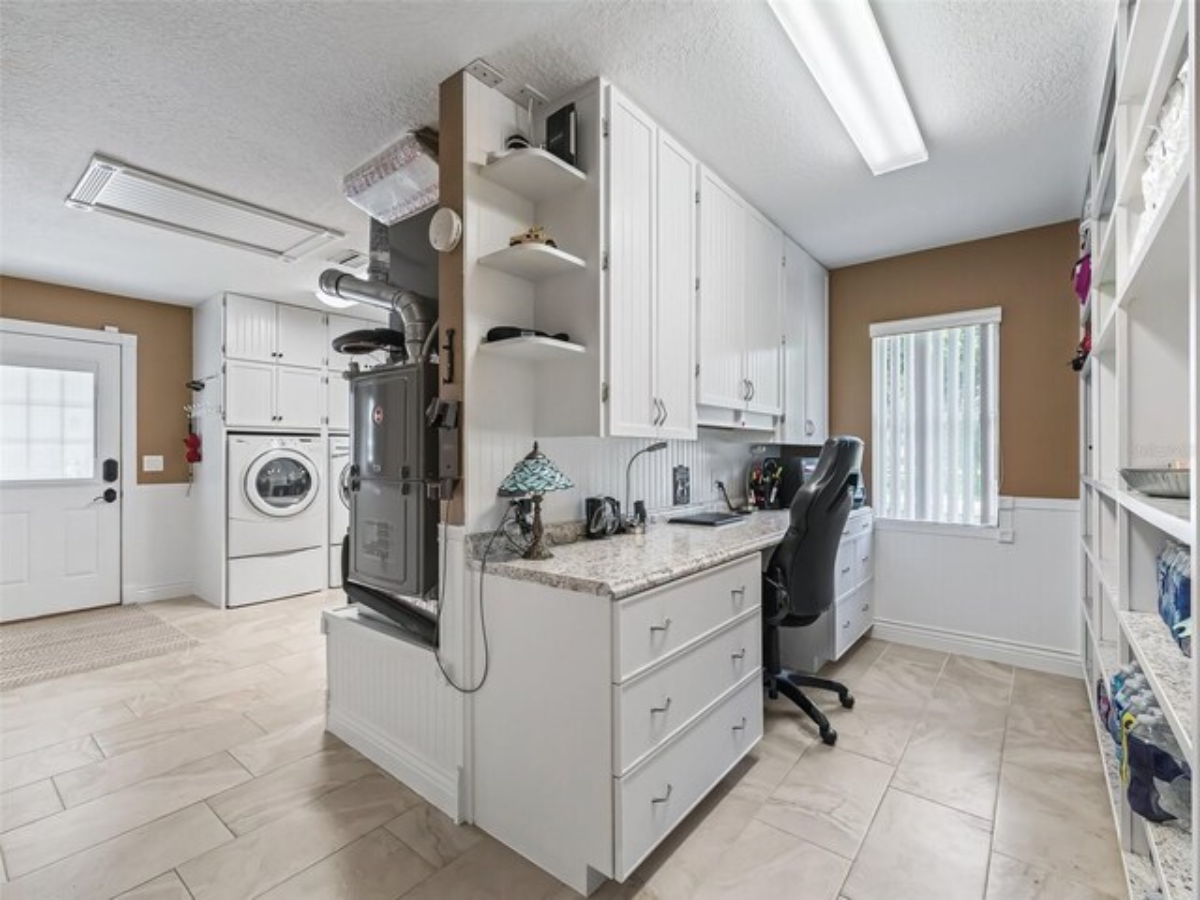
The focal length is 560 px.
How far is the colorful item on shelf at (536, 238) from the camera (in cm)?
189.1
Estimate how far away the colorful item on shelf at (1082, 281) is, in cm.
251.3
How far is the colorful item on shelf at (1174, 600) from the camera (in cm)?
118.6
